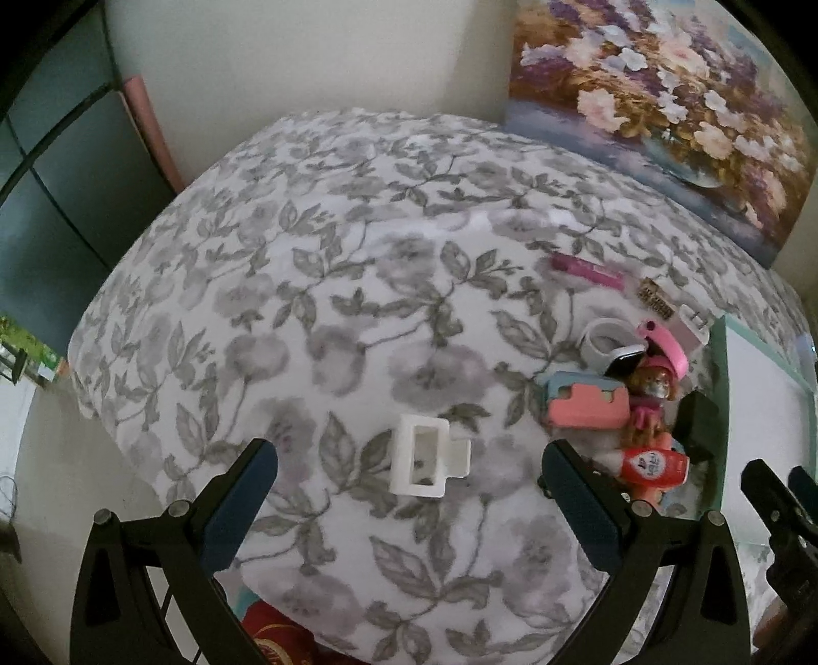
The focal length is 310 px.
the white clip located at 427,456 measured width: 5 cm
Euclidean distance the white clip located at 427,456 to the floral bedspread located at 356,271: 18 cm
